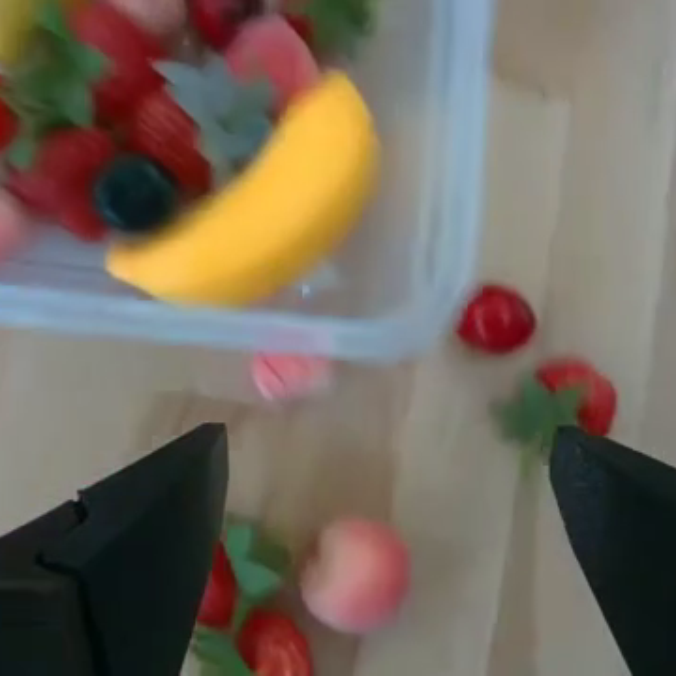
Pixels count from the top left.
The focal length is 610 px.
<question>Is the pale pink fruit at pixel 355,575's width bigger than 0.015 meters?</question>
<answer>yes</answer>
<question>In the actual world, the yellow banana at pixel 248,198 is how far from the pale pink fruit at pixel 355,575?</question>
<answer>12.3 centimeters</answer>
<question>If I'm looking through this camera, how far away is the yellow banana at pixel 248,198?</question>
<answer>19.5 centimeters</answer>
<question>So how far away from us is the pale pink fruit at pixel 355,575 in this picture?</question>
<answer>18.6 centimeters</answer>
